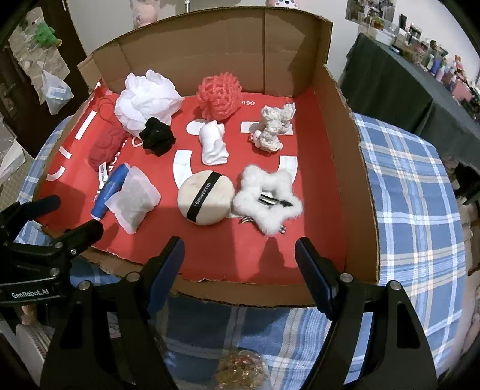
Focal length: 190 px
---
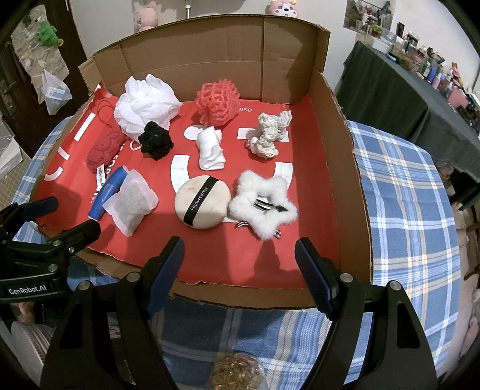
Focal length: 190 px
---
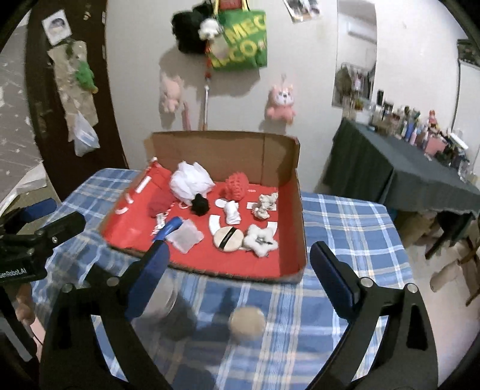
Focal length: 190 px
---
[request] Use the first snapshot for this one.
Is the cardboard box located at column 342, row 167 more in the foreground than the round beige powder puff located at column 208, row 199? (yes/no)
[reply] Yes
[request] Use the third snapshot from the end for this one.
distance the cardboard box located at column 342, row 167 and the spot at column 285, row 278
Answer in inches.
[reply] 4.0 inches
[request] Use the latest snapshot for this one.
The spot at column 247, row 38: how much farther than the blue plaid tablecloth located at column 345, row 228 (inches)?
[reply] 14.2 inches
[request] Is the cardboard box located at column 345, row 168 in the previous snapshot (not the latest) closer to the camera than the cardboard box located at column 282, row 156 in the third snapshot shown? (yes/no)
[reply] Yes
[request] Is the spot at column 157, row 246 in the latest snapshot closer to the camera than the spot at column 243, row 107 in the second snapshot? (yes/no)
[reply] Yes
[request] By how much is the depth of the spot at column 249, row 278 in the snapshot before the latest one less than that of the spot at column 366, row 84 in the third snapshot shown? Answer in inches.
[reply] 27.8 inches
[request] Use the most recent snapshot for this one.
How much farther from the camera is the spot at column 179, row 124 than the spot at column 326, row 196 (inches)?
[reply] 34.0 inches
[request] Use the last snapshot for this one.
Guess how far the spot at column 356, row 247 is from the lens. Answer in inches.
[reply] 12.1 inches
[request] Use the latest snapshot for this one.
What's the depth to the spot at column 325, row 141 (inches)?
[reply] 46.0 inches
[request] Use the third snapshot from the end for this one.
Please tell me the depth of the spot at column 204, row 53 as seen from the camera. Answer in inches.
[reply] 7.8 inches
